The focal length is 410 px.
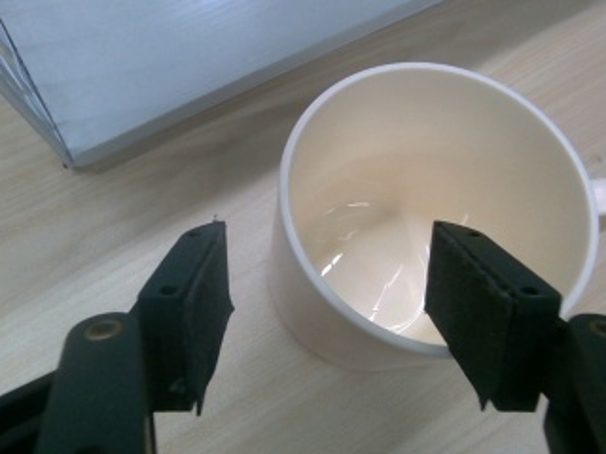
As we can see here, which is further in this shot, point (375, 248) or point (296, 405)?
point (375, 248)

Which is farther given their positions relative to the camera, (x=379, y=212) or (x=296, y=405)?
(x=379, y=212)

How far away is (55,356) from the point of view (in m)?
0.167

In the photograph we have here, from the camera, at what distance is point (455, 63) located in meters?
0.238

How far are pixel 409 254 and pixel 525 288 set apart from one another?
12.4cm

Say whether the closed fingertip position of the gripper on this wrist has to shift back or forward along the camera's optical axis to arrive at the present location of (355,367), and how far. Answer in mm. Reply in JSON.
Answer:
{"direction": "forward", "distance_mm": 57}

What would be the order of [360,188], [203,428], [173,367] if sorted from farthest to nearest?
[360,188] > [203,428] > [173,367]

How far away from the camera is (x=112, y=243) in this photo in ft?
0.606

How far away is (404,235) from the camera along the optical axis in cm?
20.0

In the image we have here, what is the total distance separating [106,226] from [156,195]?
0.086 feet

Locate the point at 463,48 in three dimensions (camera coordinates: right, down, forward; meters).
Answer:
(0.093, -0.104, 0.242)

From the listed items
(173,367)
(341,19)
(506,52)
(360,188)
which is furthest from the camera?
(506,52)

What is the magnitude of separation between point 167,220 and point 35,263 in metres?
0.061

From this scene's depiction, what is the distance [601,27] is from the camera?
10.19 inches

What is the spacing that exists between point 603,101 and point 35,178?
0.308m

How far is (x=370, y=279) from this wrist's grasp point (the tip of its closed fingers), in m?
0.084

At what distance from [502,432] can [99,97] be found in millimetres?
235

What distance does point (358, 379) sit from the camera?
17.7cm

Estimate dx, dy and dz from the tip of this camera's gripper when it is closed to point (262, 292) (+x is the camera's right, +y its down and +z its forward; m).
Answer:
(-0.024, 0.022, 0.070)

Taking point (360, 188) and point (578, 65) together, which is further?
point (578, 65)

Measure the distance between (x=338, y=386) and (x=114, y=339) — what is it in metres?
0.129

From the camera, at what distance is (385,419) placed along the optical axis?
0.566 feet

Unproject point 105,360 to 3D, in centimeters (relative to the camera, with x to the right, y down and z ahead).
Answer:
(-3.0, 2.0, 6.0)

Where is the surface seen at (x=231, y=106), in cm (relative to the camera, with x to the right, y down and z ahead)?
(-3.7, -6.3, 21.4)

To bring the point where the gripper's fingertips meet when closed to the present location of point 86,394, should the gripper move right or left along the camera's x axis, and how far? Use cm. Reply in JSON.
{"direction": "left", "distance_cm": 3.5}

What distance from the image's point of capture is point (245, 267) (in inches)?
7.37

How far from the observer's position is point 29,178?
19.0cm
